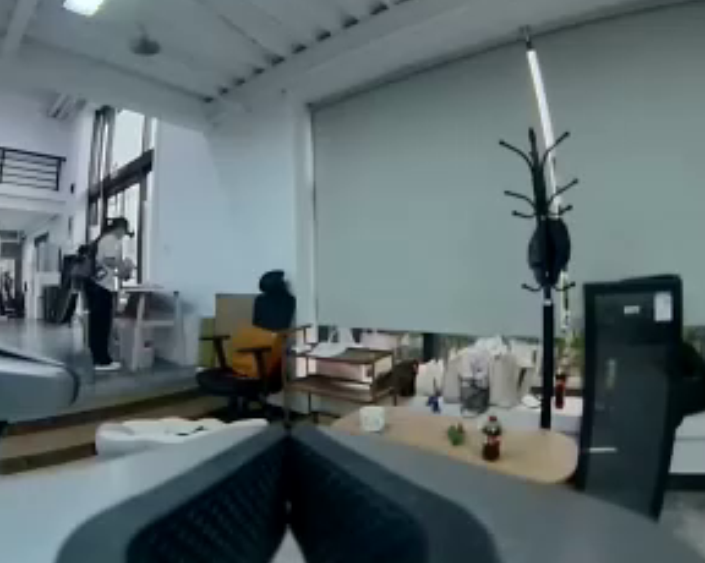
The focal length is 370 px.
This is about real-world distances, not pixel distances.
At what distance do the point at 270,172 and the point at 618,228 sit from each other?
8.068 feet

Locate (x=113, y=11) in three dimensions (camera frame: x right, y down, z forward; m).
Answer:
(-1.552, -1.807, 1.768)

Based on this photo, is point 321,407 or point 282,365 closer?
point 282,365

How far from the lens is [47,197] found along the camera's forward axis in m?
5.84

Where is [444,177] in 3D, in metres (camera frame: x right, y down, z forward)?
(0.607, -0.665, 2.343)

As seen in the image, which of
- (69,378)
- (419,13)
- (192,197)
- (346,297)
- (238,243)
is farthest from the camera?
(192,197)

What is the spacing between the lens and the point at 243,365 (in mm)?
2567

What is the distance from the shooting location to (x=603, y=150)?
1.82 metres

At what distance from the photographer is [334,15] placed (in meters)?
2.21

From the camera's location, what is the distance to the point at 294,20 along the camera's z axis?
87.74 inches

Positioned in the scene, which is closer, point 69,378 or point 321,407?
point 69,378

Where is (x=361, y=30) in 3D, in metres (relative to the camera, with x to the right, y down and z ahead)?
(0.107, -1.758, 2.280)

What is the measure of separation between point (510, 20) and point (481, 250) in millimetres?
1457

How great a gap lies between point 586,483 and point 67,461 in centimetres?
292.8

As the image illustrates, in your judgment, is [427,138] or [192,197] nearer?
[427,138]

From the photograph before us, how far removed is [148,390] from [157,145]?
2.96 metres

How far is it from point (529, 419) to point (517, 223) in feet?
3.57

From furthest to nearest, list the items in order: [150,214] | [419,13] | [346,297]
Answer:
[150,214], [346,297], [419,13]

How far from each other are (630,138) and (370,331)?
2.04m

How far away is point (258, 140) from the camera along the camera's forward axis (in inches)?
117.63

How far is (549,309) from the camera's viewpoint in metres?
1.57

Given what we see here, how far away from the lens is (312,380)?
244.8 cm

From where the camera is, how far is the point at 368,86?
262.7 centimetres
